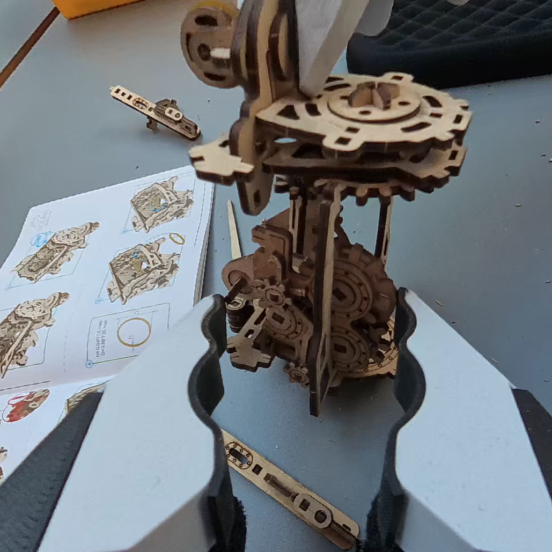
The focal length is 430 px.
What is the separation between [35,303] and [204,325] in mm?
181

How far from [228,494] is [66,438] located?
32 millimetres

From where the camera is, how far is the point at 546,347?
0.158 meters

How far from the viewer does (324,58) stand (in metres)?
0.118

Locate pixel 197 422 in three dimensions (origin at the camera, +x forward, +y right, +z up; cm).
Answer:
(8.2, -1.5, -2.9)

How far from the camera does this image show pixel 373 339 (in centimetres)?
14.4

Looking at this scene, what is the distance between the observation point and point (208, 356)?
0.336 feet

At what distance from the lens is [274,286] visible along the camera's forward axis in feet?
0.440

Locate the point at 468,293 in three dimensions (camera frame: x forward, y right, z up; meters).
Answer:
(0.184, 0.085, -0.009)

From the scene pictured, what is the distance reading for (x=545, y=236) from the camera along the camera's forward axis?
189 mm

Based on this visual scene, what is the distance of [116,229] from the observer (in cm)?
28.6

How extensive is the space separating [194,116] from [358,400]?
0.259 meters

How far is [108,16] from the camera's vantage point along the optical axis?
0.531m

